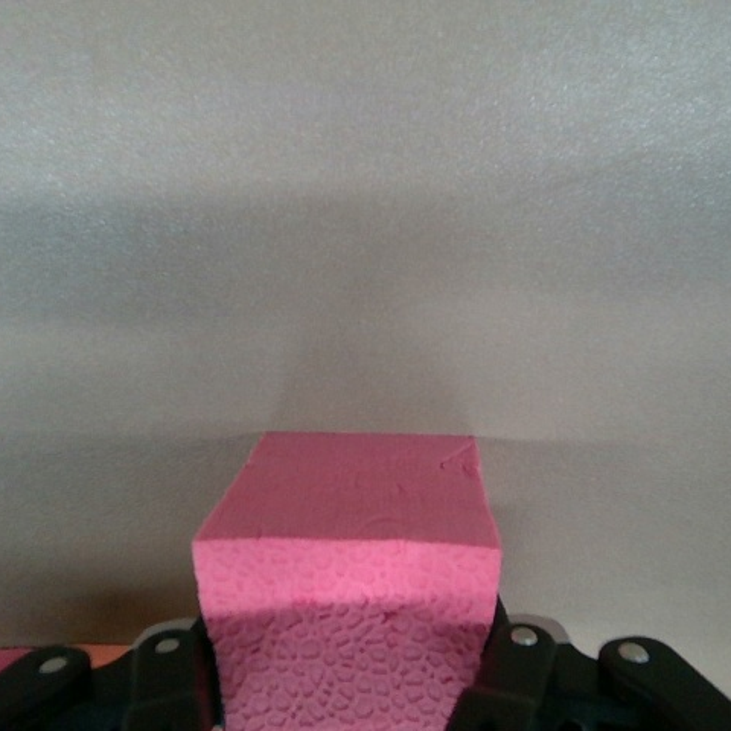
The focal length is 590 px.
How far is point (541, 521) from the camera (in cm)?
17.0
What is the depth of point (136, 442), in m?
0.17
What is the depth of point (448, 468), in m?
0.14
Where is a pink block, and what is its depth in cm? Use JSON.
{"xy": [346, 556], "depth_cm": 10.8}
